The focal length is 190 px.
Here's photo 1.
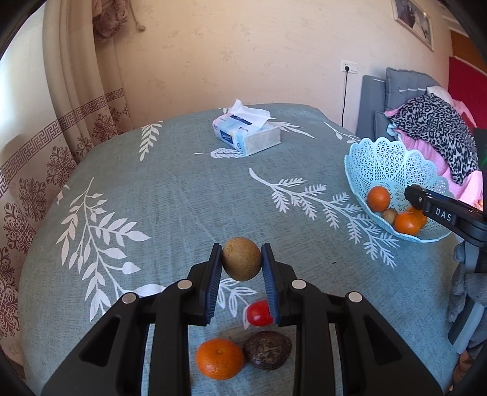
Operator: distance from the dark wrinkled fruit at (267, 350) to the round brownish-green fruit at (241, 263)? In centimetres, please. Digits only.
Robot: 8.7
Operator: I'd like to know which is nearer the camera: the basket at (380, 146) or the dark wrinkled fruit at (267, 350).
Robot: dark wrinkled fruit
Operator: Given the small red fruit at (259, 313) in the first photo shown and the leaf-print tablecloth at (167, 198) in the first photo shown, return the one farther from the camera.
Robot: leaf-print tablecloth
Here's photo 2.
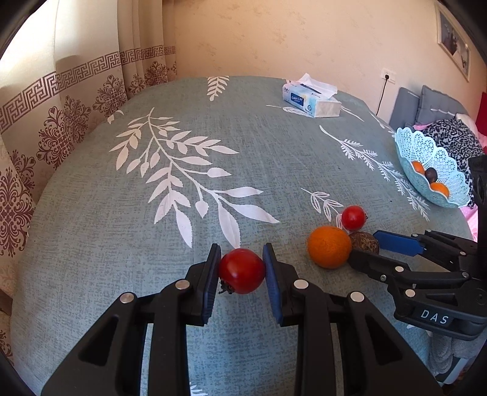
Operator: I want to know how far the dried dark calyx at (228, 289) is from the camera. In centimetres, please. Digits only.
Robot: 10.3
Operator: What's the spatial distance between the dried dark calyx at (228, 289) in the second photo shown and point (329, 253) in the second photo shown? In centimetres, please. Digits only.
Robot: 8.1
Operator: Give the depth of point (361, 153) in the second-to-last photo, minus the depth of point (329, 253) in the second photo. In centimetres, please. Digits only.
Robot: 14.0
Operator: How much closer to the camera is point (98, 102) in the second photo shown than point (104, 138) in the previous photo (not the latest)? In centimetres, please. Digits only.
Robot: 24.6
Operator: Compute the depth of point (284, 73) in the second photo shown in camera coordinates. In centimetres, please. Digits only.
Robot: 95.3
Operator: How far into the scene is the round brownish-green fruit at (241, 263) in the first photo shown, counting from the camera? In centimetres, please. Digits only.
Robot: 10.4
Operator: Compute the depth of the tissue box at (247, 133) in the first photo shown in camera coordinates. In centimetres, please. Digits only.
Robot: 32.4
